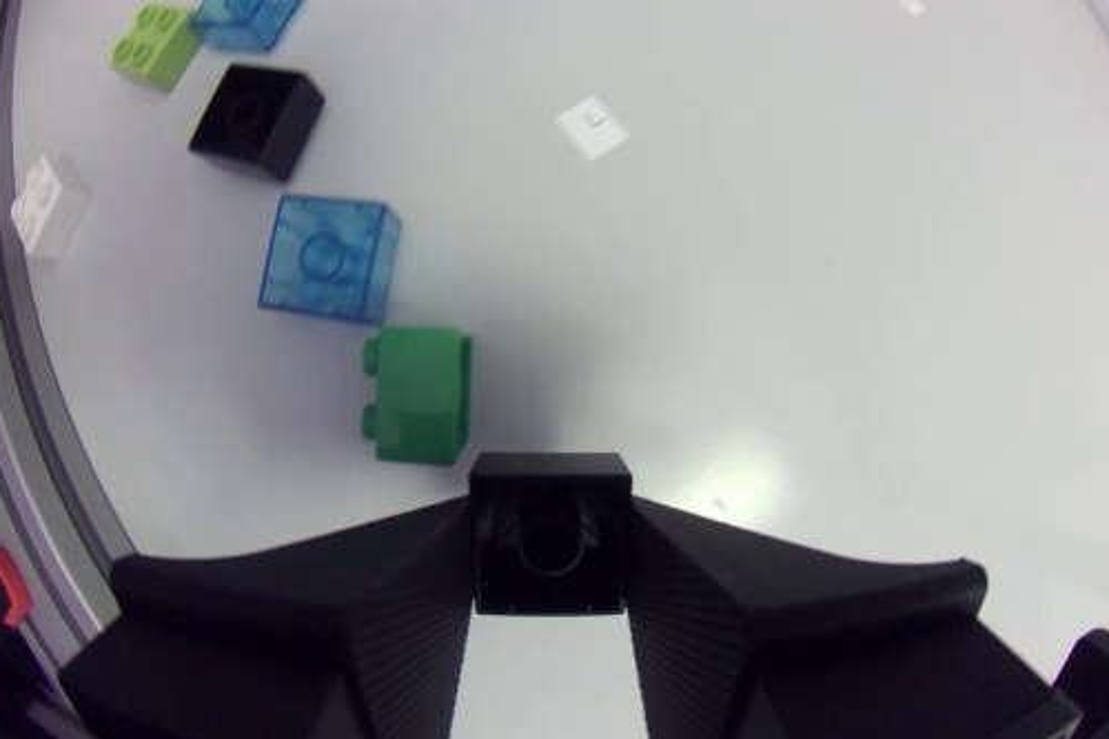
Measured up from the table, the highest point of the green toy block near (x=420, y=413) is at 3.2 cm.
